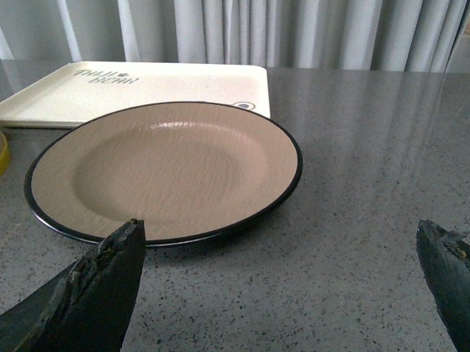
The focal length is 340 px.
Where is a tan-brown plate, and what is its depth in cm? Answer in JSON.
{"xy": [194, 169], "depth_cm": 32.1}
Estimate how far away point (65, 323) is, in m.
0.064
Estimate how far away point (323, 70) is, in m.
0.699
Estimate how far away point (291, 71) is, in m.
0.681
